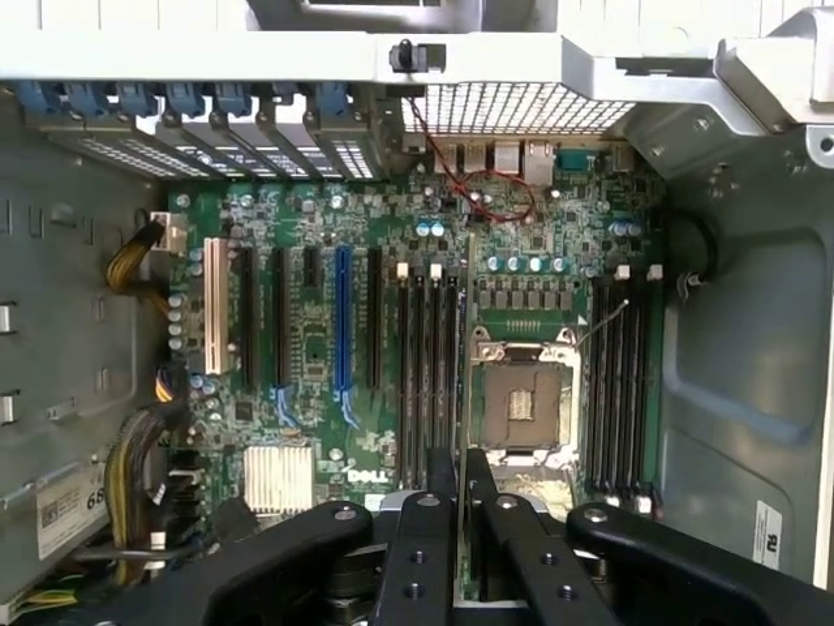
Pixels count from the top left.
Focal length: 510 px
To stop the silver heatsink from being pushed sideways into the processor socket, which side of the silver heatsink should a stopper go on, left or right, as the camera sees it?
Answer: Right
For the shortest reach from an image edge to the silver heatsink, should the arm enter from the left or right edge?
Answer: Left
